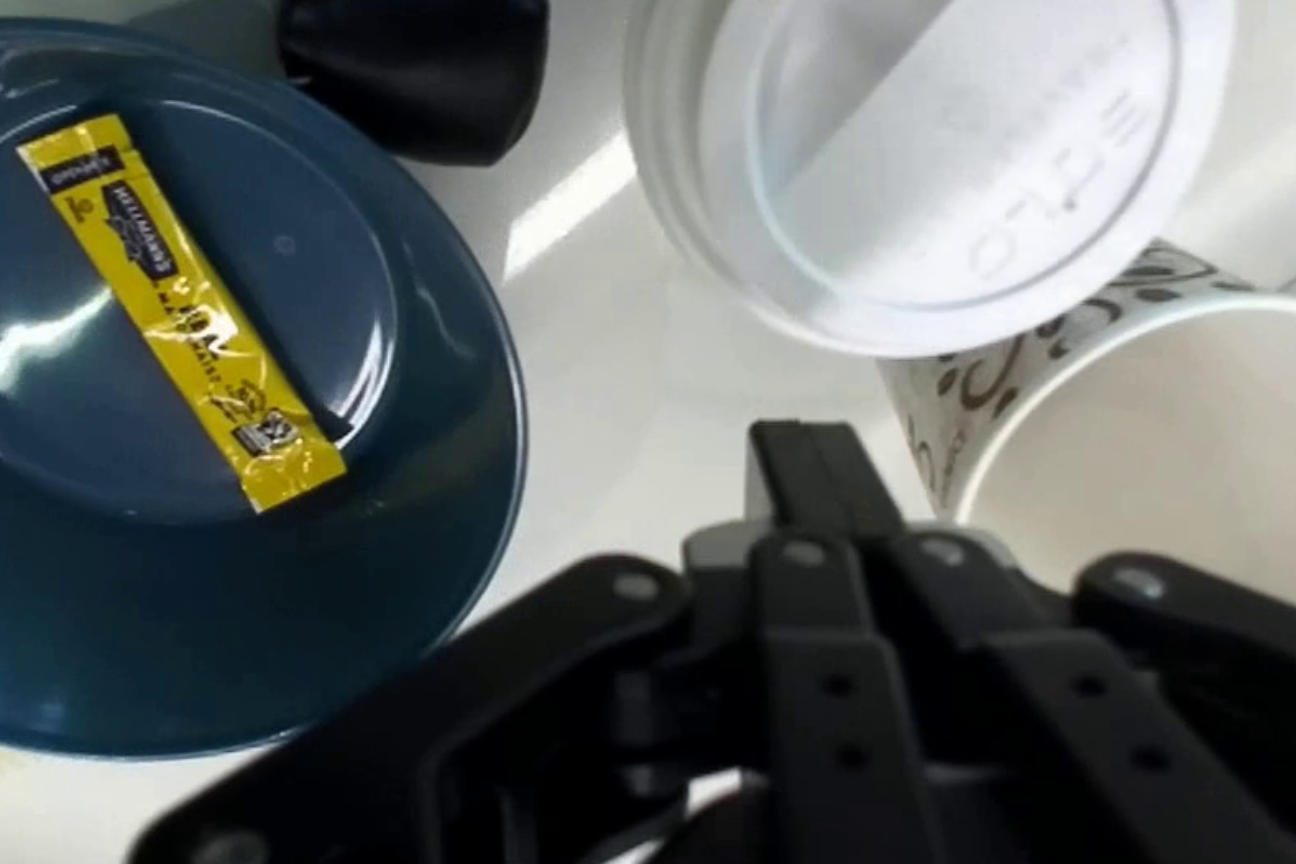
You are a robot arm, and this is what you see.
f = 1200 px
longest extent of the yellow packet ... 4.2 in
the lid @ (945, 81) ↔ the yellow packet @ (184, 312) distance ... 7.5 in
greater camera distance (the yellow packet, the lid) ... the yellow packet
